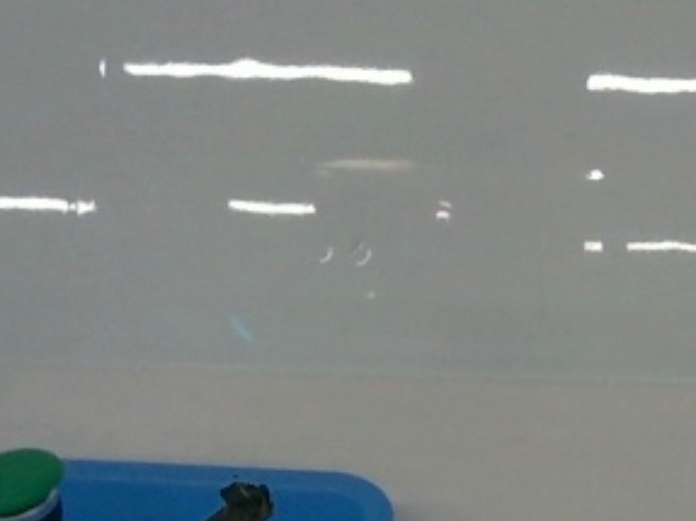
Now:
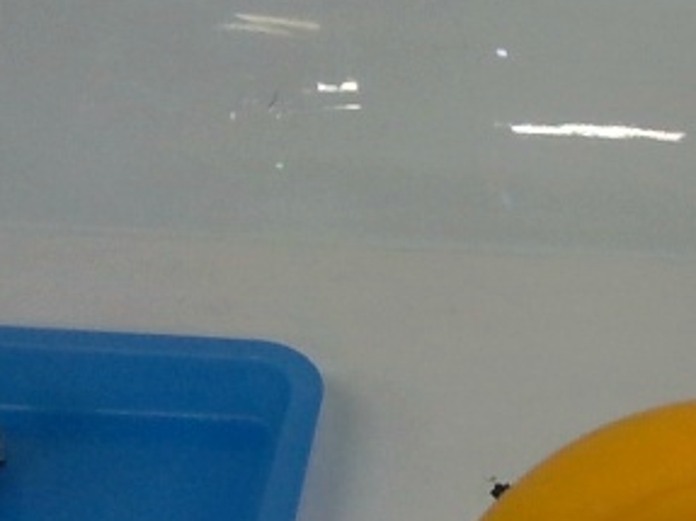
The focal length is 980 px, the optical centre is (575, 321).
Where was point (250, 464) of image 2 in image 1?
out of view
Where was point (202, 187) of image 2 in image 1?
[291, 326]
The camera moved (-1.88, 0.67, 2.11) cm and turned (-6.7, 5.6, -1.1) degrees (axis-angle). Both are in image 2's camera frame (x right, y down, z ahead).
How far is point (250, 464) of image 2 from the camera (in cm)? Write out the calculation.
Match in image 1: out of view, so can't triangulate
Estimated depth ≈ 42.2 cm
